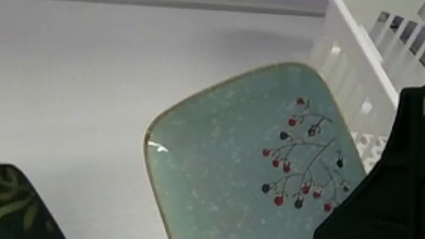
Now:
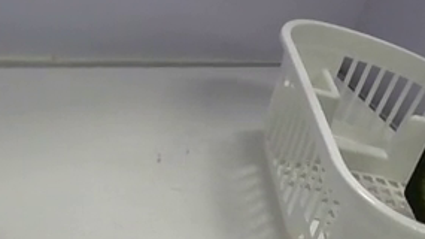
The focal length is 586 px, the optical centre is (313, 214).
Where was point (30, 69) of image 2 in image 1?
[80, 4]
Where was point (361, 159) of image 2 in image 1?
hidden
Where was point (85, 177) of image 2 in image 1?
[131, 124]
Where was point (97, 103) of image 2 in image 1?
[147, 46]
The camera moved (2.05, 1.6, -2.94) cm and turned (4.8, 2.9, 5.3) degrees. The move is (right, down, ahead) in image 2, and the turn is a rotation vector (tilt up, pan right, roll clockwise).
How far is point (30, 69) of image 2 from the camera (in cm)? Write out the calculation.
Match in image 1: (80, 4)
Lens distortion: small
Corrected for the turn = (80, 4) rotated by (-4.8, -2.9, -5.3) degrees = (35, 77)
Parallax in y = 77 − 69 = 8 px, too small to triangulate
Estimated depth ≈ 71.1 cm
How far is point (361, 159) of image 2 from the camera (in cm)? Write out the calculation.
Match in image 1: hidden, so can't triangulate
Estimated depth ≈ 82.2 cm
